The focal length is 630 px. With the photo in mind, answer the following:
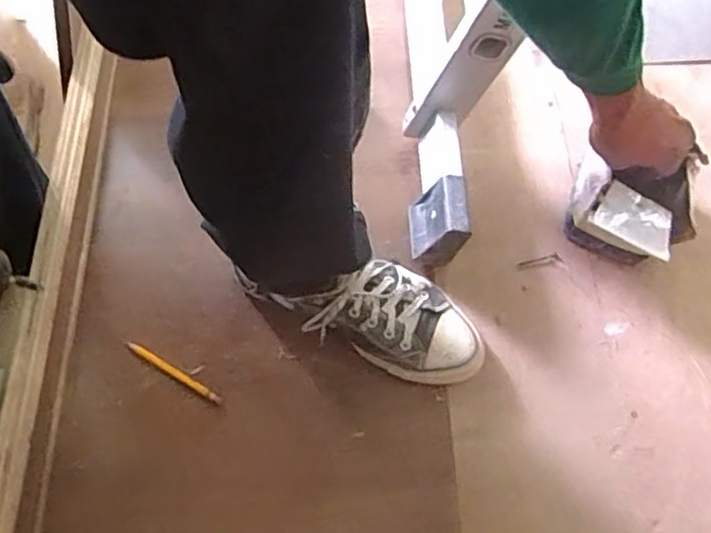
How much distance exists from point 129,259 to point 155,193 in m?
0.093

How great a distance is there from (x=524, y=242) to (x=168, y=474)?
47.0 cm

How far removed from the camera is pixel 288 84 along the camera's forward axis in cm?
36.9

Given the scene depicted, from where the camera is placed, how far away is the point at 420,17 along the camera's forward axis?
826 millimetres

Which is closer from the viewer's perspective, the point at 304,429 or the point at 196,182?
the point at 196,182

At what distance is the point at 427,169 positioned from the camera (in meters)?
0.742

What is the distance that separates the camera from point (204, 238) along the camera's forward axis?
0.754 meters

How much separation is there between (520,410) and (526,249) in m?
0.186

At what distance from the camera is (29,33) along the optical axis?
130.9 centimetres

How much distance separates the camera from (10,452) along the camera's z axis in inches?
24.41

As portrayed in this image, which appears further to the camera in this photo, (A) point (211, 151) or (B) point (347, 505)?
(B) point (347, 505)

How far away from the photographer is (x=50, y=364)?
67.0 cm

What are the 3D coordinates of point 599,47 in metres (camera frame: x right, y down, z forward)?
(0.179, -0.162, 0.468)

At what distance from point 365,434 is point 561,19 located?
1.426 feet

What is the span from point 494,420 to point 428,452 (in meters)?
0.077

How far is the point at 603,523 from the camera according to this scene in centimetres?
65.3

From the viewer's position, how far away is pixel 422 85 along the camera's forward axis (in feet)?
2.742

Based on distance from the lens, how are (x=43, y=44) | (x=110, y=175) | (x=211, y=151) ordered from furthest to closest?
(x=43, y=44) > (x=110, y=175) > (x=211, y=151)

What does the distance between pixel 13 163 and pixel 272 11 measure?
432mm

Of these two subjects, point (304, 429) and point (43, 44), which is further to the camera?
point (43, 44)

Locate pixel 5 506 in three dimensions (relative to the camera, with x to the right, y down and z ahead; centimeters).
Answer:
(-33.6, 22.9, 60.0)

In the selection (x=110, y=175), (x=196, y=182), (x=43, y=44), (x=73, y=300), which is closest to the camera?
(x=196, y=182)

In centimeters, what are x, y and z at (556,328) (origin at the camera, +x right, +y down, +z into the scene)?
(22.1, 6.7, 71.7)
